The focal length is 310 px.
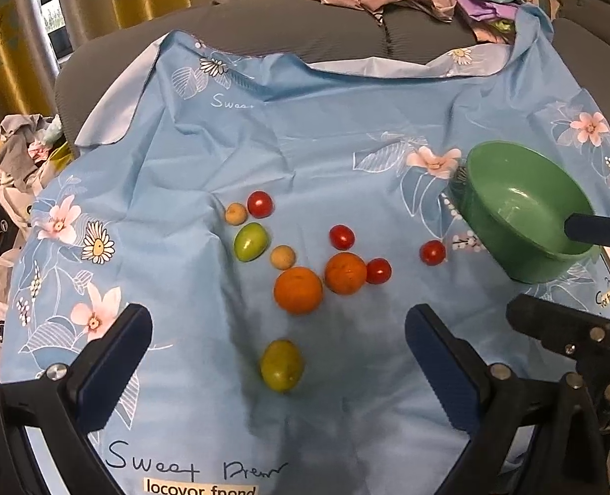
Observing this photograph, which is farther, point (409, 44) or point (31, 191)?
point (409, 44)

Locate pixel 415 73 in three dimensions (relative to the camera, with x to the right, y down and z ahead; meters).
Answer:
(0.257, -0.382, 0.567)

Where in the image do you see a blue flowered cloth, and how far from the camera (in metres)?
[181,174], 0.423 metres

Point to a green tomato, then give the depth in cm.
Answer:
[250,241], 32.2 cm

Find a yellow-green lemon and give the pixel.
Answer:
[281, 365]

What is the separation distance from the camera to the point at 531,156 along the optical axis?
34.8 cm

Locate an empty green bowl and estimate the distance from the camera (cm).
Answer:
(523, 214), 36.3 cm

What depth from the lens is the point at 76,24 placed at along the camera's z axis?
0.519 metres

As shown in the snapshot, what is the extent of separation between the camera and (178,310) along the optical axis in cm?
29.4

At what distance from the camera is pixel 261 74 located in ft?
1.661

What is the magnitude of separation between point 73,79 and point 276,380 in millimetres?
689

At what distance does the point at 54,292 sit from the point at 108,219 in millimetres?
127

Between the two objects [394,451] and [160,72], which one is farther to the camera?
[160,72]

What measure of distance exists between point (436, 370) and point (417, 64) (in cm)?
67.2

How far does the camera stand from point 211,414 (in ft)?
0.751

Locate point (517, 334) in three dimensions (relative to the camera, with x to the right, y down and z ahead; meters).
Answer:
(0.213, 0.091, 0.241)

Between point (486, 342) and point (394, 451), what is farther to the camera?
point (486, 342)

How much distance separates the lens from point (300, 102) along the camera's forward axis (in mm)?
555

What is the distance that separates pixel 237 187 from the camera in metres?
0.369

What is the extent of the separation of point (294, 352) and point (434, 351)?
0.580 ft

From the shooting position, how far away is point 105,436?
0.659 feet
